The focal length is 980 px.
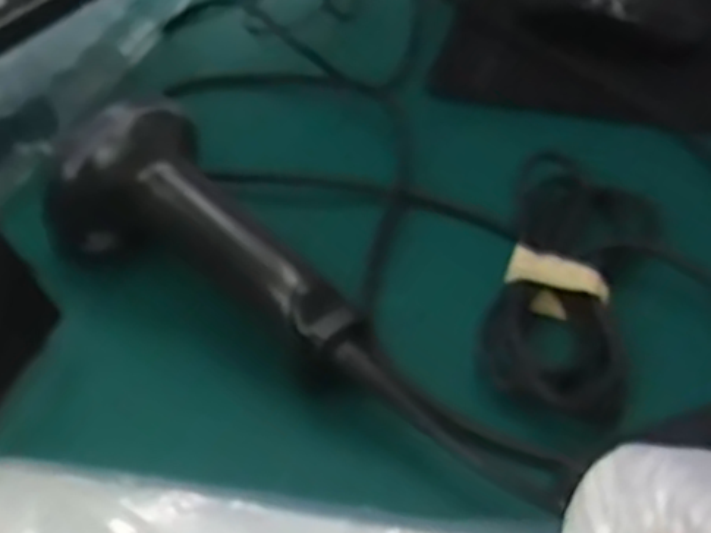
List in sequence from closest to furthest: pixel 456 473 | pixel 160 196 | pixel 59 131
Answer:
pixel 456 473, pixel 160 196, pixel 59 131

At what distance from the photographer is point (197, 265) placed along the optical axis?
0.403 meters

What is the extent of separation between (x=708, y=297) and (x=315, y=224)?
0.595 feet

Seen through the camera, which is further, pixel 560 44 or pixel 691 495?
pixel 560 44

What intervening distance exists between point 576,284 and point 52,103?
0.308 m

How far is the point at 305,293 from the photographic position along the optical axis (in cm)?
37.3

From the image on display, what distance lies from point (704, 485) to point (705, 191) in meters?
0.263

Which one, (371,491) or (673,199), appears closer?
(371,491)

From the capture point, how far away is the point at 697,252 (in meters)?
0.424

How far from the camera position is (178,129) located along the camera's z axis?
1.392 ft

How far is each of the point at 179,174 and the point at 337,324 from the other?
100 mm

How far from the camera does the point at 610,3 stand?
0.551 metres

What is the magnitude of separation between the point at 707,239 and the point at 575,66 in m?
0.158

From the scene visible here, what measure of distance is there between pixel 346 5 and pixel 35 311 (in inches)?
12.23

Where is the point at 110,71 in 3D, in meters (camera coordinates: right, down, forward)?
(-0.143, -0.114, 0.574)

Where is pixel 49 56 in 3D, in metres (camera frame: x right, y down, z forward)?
(-0.179, -0.123, 0.575)

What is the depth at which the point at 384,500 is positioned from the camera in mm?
366

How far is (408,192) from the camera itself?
0.477m

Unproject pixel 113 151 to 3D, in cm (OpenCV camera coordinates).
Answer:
(-10.1, -4.8, 41.3)

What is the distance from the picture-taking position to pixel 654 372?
0.377 metres

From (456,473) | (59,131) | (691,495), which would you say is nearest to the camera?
(691,495)

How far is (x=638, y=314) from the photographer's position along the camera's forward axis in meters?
0.401
